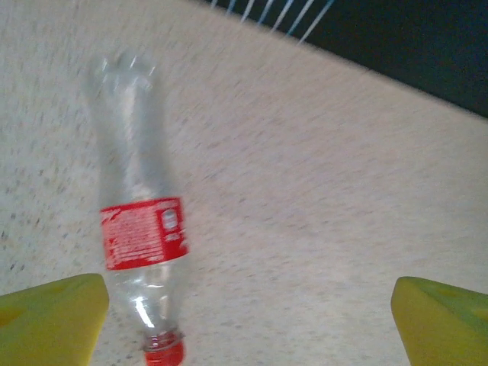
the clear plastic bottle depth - 8 in
